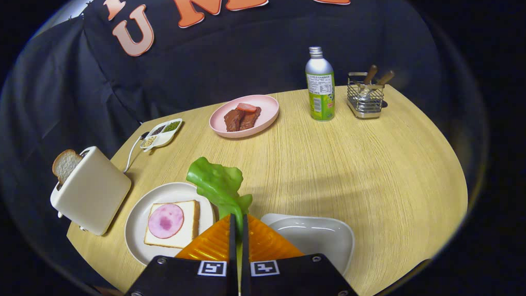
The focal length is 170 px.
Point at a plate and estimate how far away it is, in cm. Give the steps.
Position in the image: (266, 102)
Endpoints: (211, 127), (278, 105)
Apparent size = sqrt((278 - 211)**2 + (127 - 105)**2) = 71 px
True size ~ 20.7 cm
Depth = focal length * true size / apparent size = 170 * 20.7 / 71 = 49.6 cm
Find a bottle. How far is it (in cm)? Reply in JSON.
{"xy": [319, 69], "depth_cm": 27.9}
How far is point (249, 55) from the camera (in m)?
0.565
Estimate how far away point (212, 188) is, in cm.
14.5
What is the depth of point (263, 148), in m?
0.366
